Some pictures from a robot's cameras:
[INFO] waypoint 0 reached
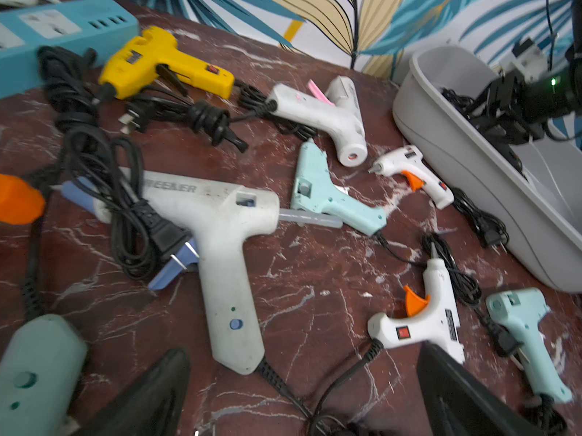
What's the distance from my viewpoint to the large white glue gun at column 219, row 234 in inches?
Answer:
8.0 in
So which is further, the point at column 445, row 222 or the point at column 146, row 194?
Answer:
The point at column 445, row 222
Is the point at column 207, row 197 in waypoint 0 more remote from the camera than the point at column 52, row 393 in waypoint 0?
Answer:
Yep
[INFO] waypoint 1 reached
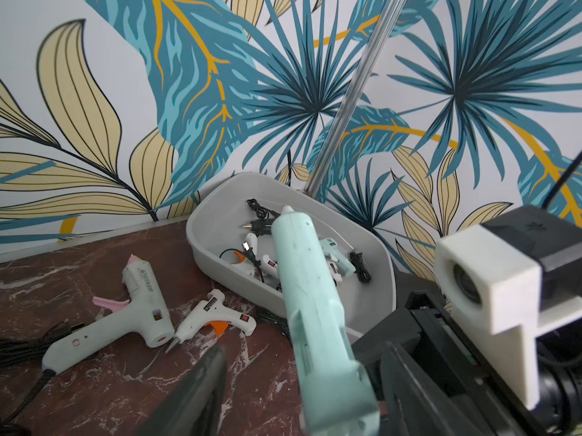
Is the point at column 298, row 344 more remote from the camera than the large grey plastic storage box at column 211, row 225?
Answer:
Nope
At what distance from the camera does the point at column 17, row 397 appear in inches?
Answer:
12.5 in
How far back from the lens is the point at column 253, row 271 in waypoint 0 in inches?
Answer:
9.1 in
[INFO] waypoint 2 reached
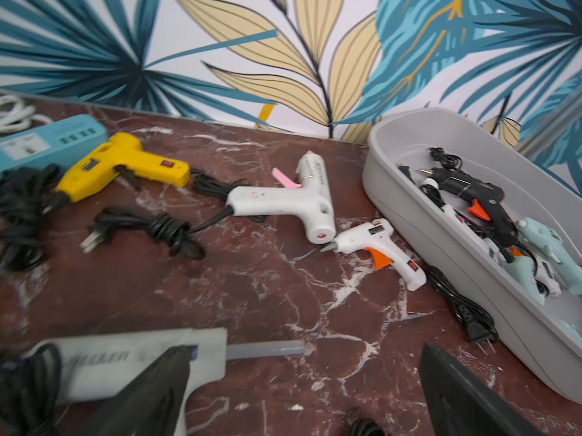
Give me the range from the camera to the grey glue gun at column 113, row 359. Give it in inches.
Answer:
7.7 in
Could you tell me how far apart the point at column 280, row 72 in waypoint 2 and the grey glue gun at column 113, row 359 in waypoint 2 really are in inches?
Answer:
17.0 in
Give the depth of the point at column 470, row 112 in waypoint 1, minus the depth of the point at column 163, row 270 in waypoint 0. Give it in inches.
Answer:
14.3 in
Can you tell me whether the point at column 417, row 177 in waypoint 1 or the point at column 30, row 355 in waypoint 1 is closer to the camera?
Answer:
The point at column 30, row 355 in waypoint 1
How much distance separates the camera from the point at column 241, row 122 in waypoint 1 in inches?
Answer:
22.7 in
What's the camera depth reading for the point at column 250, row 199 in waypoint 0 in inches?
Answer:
8.9 in
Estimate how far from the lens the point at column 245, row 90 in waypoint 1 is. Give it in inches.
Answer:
21.0 in
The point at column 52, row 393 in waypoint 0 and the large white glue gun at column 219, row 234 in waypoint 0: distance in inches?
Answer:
4.8 in
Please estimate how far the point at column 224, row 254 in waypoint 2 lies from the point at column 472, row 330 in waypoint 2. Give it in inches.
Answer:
12.8 in
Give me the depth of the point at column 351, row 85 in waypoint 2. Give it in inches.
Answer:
18.1 in
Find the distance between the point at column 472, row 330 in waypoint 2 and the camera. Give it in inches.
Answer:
11.9 in
